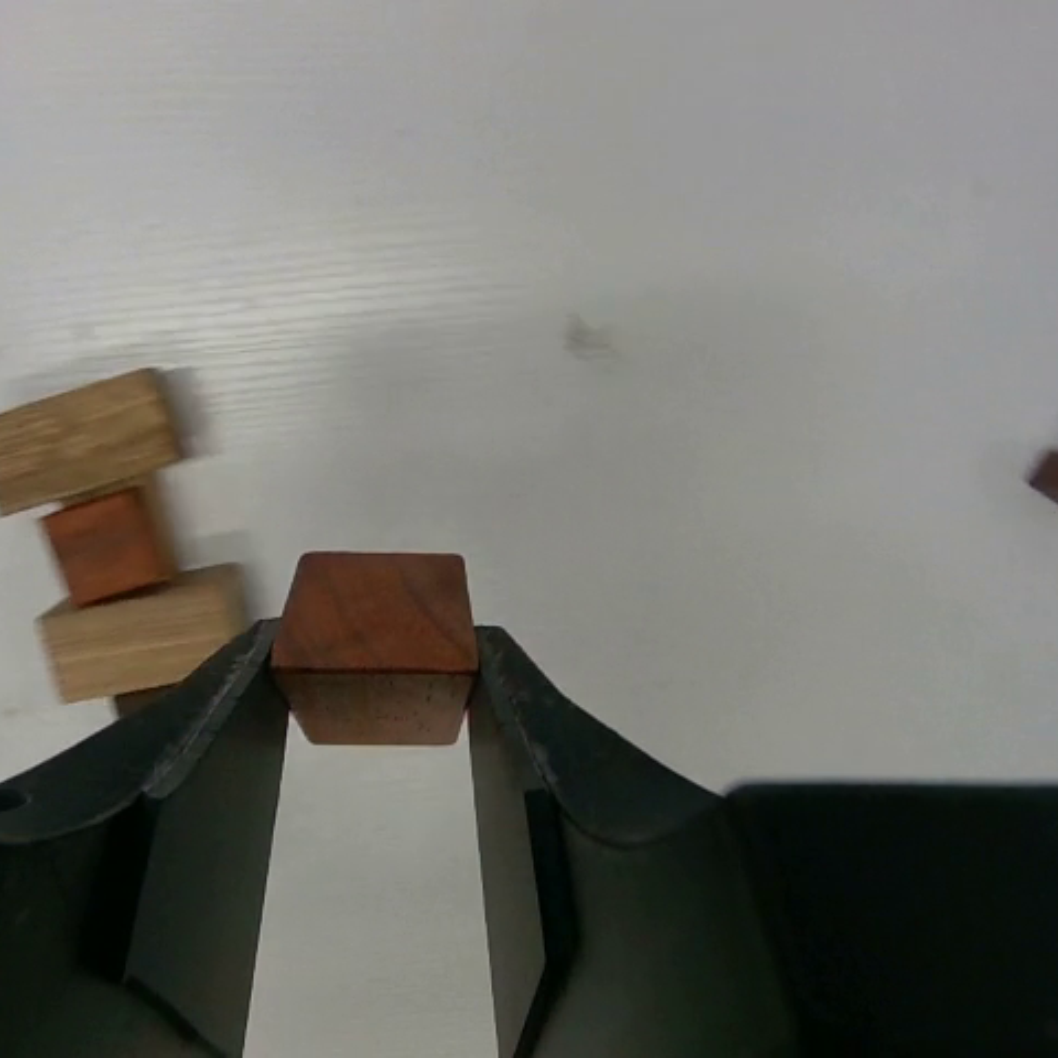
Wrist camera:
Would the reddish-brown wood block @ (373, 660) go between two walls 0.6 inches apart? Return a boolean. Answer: False
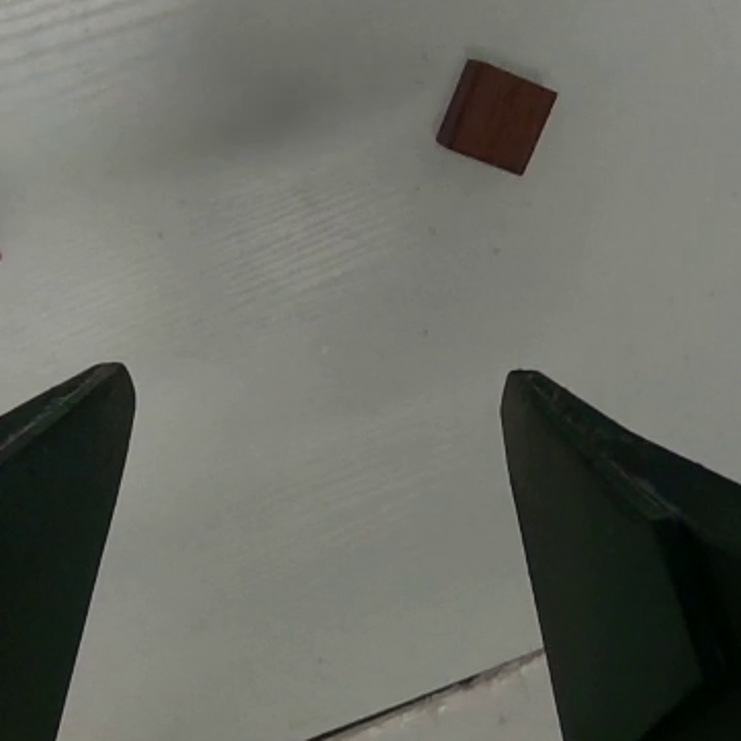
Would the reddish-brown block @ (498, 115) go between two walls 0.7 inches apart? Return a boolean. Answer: False
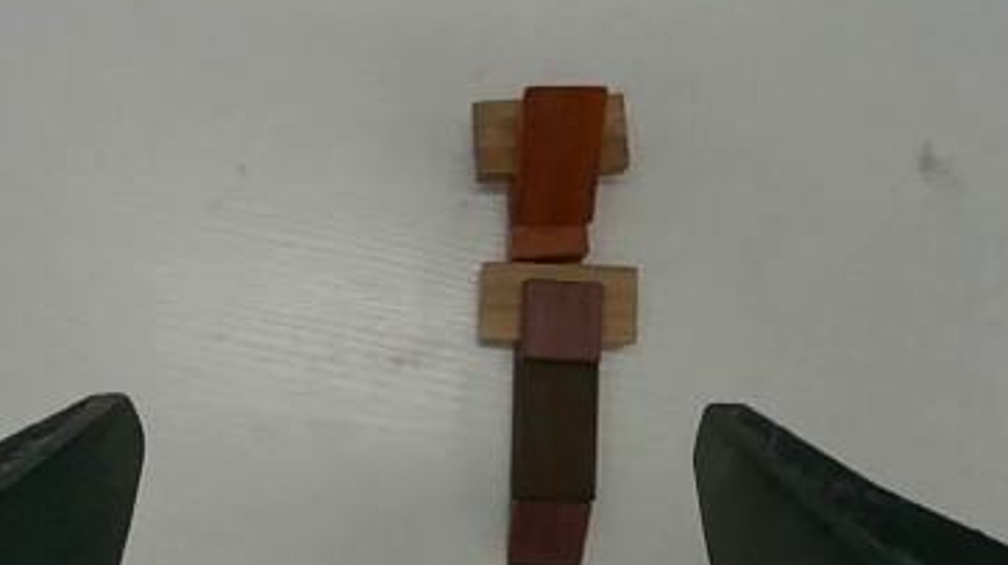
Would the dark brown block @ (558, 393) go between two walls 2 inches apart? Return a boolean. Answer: True
